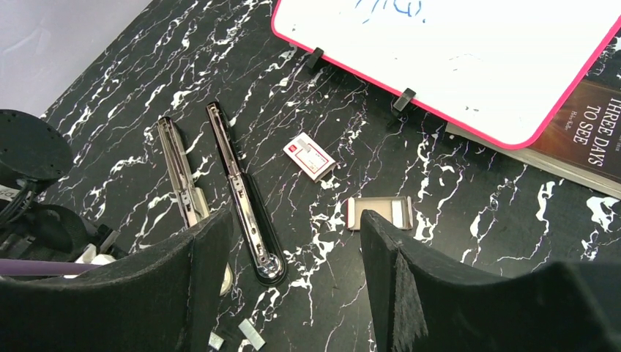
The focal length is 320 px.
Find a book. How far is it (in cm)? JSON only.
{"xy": [574, 150], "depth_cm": 36.0}
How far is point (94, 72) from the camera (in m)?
0.627
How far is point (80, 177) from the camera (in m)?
0.511
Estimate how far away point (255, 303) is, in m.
0.370
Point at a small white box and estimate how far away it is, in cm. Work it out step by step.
Position in the image: (311, 158)
Opposite edges: (300, 166), (319, 146)
Apparent size = sqrt((319 - 300)^2 + (166 - 146)^2) = 28 px
Real size: about 3.8 cm
Distance = focal length * real size / apparent size = 320 * 3.8 / 28 = 43.4 cm
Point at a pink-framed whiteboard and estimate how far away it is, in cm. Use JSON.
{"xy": [492, 59], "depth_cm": 34.2}
